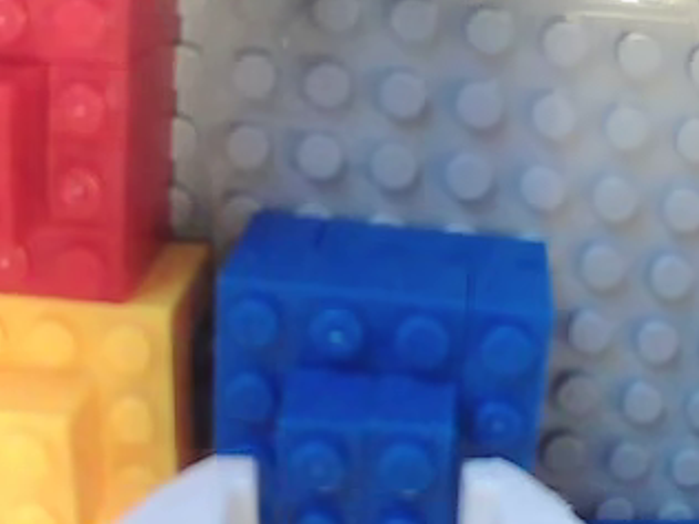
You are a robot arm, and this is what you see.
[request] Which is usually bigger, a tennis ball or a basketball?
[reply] A basketball is usually bigger than a tennis ball.
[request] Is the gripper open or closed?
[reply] Partly open, around the raised blue part
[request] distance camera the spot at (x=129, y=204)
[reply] Depth: 11.8 centimeters.
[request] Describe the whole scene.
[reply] Red, yellow and blue toy building bricks are stacked on a grey studded baseplate, with the red and yellow ones on the left and a blue structure near the bottom centre. Two blurry white gripper tips are at the bottom edge, on either side of the raised part of the blue structure.
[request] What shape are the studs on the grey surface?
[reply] The studs are round, like short cylinders.
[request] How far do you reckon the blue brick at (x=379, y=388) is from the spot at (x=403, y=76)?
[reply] 3.6 centimeters
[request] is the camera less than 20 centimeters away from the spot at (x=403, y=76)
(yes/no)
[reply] yes
